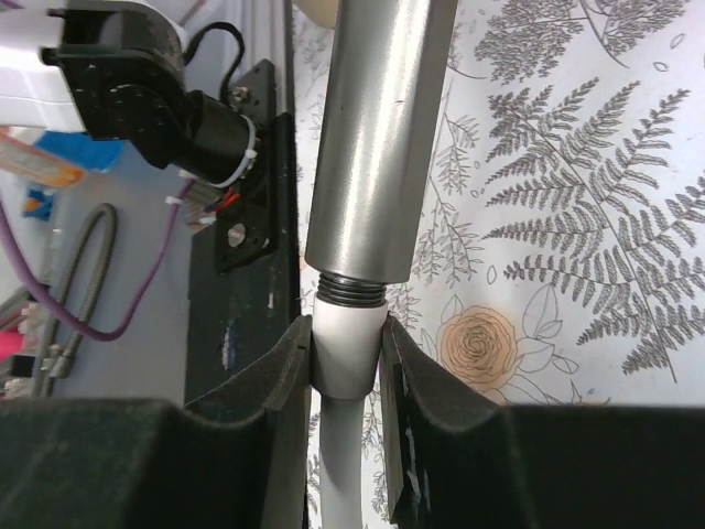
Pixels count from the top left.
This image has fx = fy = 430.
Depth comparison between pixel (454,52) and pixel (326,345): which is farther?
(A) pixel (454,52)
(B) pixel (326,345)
(A) pixel (454,52)

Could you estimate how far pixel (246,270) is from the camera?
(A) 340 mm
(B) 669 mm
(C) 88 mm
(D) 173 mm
(A) 340 mm

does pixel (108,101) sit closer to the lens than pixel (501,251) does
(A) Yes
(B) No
(B) No

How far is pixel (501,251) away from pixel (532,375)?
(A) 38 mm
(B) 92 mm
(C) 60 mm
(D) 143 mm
(C) 60 mm

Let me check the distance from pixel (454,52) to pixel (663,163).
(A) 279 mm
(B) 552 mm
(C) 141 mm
(C) 141 mm

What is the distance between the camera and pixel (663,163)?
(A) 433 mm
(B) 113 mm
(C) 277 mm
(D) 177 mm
(D) 177 mm

